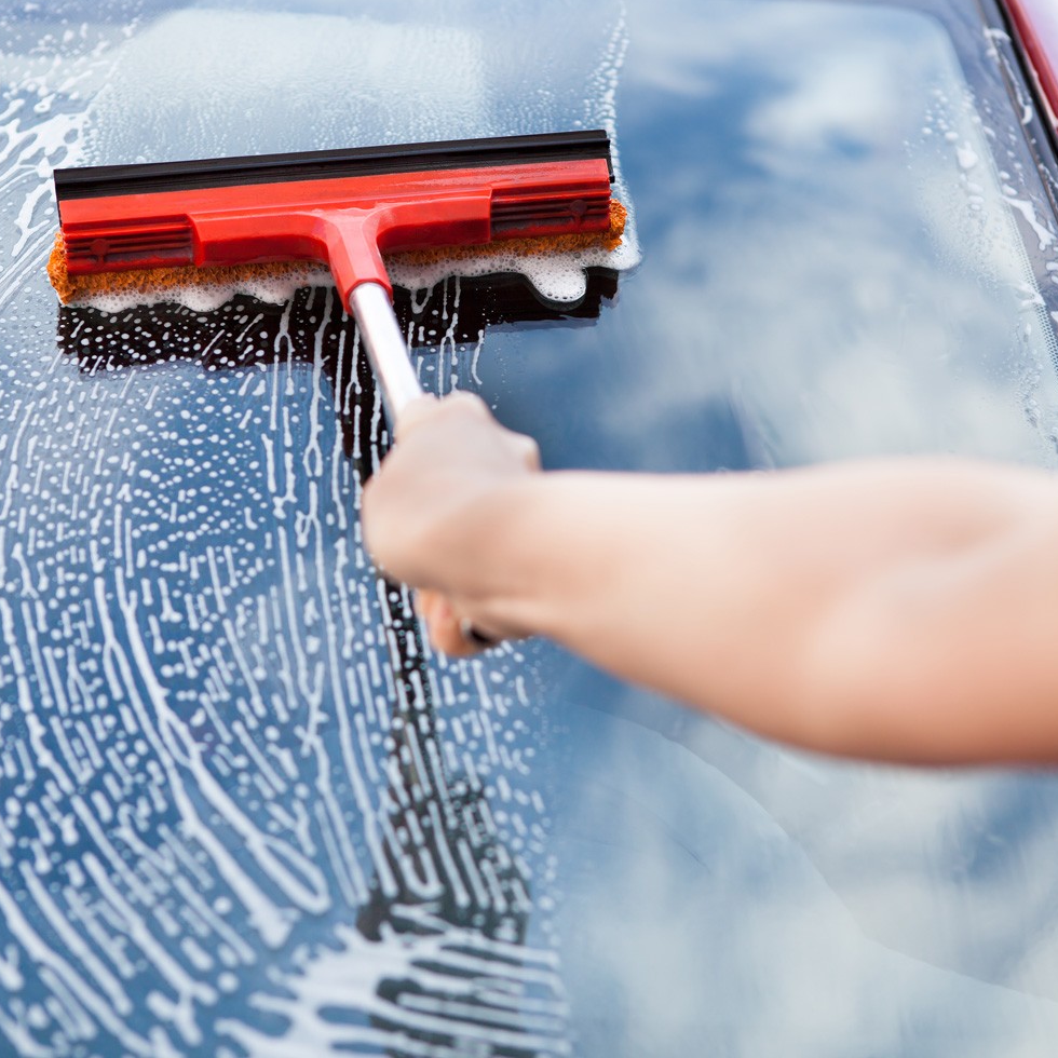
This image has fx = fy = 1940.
(1) What size is the black rubber seal along its longest edge?
A) 20.5 centimetres
B) 35.2 centimetres
Solution: A
(2) So how far is the black rubber seal near 326,163 from the squeegee near 331,218?
A) 3.2 centimetres
B) 1.8 centimetres
Solution: A
